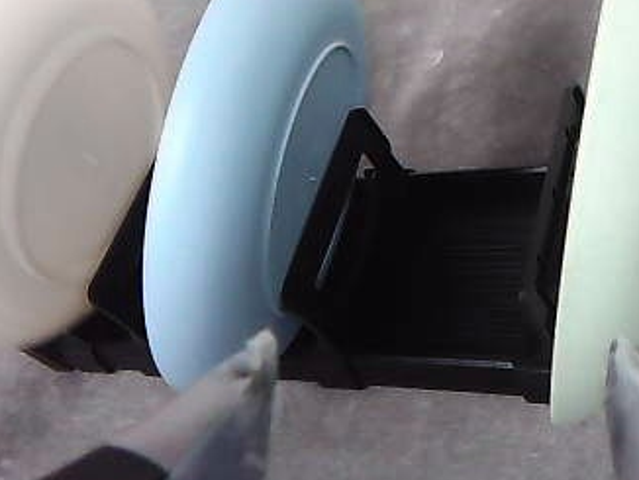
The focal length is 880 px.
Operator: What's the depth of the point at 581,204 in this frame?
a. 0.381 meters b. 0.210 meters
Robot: b. 0.210 meters
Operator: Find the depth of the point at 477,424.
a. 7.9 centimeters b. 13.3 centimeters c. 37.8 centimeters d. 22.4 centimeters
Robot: c. 37.8 centimeters
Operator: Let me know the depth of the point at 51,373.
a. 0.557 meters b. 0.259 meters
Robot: a. 0.557 meters
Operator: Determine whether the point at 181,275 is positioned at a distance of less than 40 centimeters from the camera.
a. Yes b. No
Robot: a. Yes
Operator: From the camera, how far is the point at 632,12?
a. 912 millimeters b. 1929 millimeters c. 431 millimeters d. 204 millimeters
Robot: d. 204 millimeters
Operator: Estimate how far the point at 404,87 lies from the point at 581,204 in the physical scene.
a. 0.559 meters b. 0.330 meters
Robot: b. 0.330 meters
